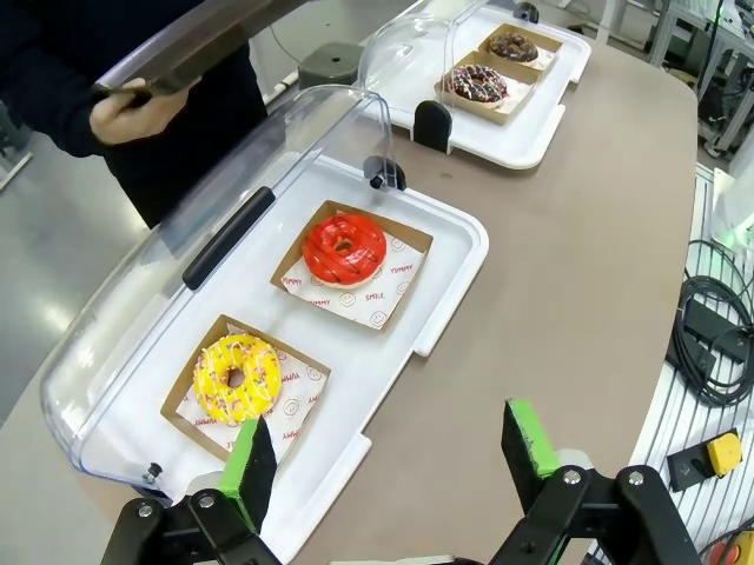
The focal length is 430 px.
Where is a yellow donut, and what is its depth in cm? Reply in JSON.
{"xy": [229, 405], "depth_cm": 39.2}
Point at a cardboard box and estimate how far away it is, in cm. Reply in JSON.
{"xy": [184, 381], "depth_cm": 41.7}
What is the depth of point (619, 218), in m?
0.517
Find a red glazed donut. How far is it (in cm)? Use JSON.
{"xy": [346, 246], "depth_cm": 48.8}
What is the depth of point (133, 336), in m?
0.276
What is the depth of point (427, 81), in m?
0.652
